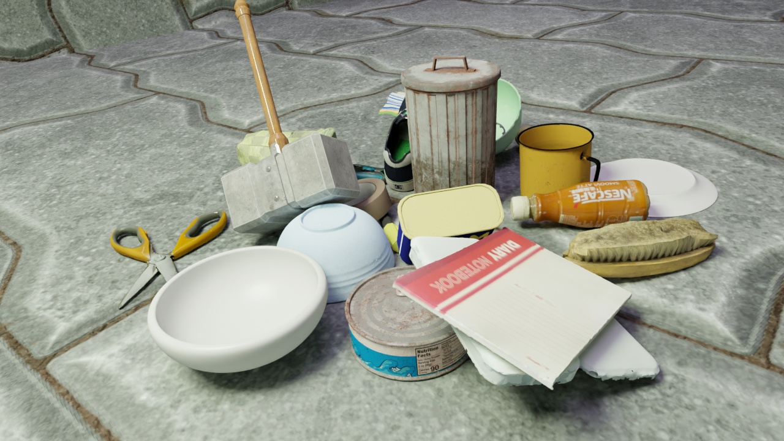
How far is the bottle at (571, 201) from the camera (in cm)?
72.7
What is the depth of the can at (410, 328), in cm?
56.7
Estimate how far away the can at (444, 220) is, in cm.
66.2
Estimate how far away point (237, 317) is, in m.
0.543
